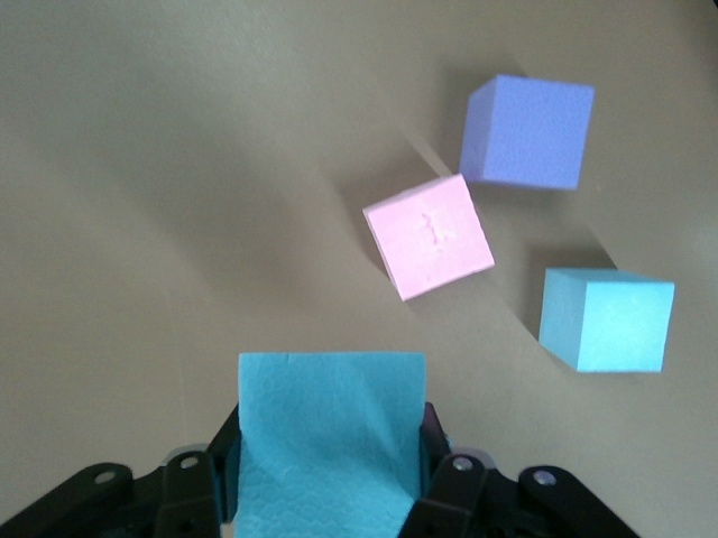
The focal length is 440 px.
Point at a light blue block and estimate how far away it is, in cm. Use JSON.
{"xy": [331, 442], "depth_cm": 13.9}
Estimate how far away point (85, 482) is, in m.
0.103
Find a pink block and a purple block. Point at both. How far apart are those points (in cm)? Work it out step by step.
Pink block: at (430, 235), depth ≈ 26.8 cm
Purple block: at (526, 131), depth ≈ 25.9 cm
Difference in the image plane ≈ 8.4 cm
Depth difference = 26.8 − 25.9 = 0.9 cm
Total distance = √(difference in the image plane² + depth difference²) = √(8.4² + 0.9²) = 8.4 cm
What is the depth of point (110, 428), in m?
0.344
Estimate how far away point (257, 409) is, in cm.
14.1
